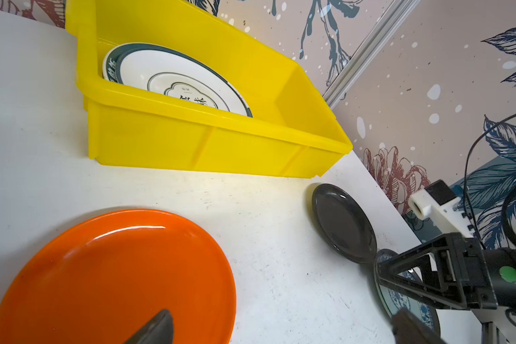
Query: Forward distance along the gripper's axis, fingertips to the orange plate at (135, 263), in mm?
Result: Still 84mm.
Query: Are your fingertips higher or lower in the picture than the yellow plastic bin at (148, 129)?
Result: In the picture, the fingertips appear lower than the yellow plastic bin at (148, 129).
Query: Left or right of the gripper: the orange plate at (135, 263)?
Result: Left, as far as I can tell.
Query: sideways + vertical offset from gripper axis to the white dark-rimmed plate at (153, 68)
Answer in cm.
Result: Move the gripper 18.2cm to the left and 9.0cm up.
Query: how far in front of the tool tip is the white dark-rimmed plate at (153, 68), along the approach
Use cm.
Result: I'd say 29.6cm.
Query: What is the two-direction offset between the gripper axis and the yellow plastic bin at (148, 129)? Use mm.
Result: In the gripper's own frame, pointing the fingers straight at the yellow plastic bin at (148, 129) calls for a shift of 124mm to the left and 41mm up.
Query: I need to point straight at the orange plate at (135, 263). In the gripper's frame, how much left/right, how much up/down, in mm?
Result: Aligning the claw with the orange plate at (135, 263) in the tool frame takes 126mm to the left and 51mm down.
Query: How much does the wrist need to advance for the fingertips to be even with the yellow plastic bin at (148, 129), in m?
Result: 0.150m or so.
